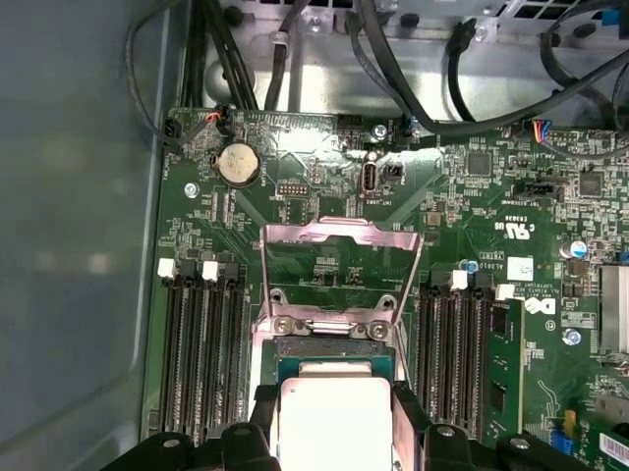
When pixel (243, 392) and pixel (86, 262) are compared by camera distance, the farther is pixel (243, 392).
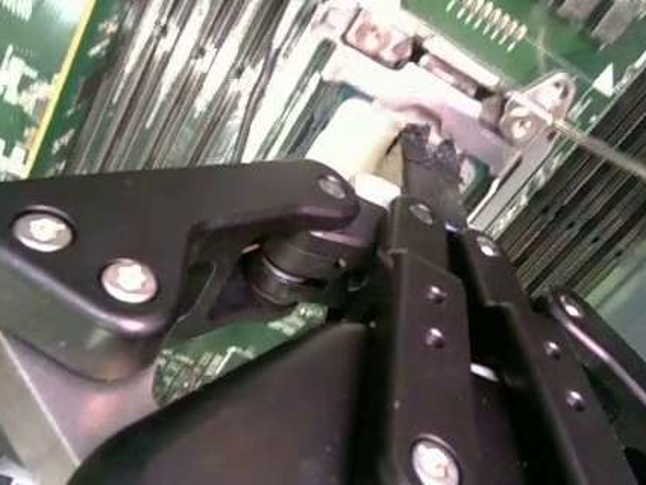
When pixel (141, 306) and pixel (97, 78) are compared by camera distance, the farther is pixel (97, 78).
